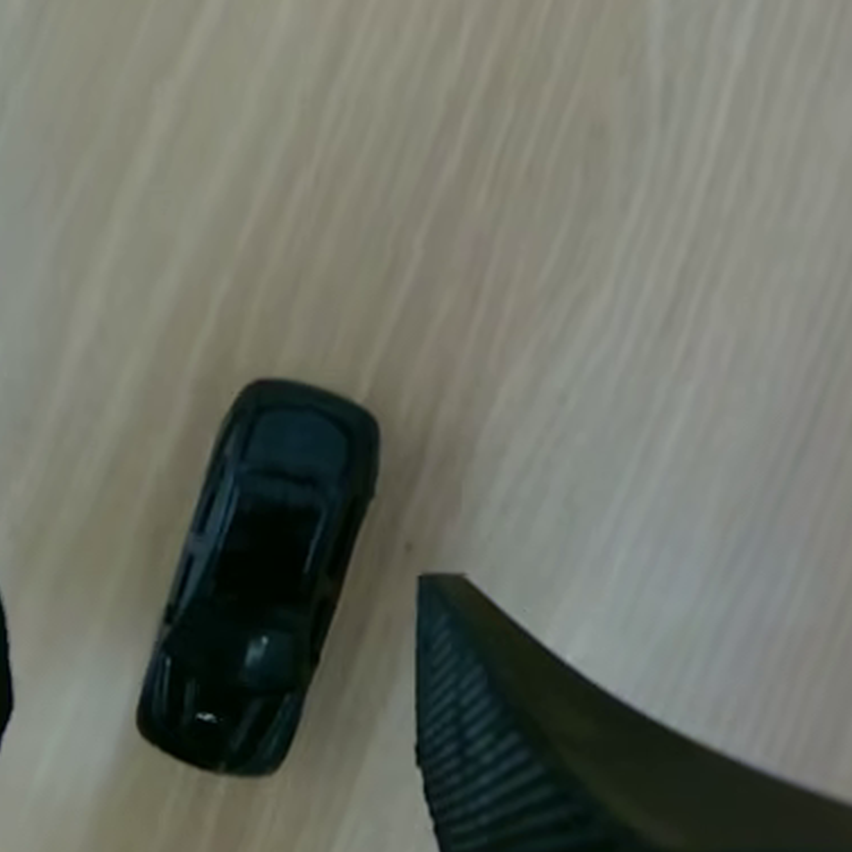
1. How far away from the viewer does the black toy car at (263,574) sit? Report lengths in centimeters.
14.5 centimeters
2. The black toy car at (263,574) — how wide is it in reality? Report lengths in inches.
1.1 inches
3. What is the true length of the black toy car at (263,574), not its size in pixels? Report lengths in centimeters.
6.7 centimeters
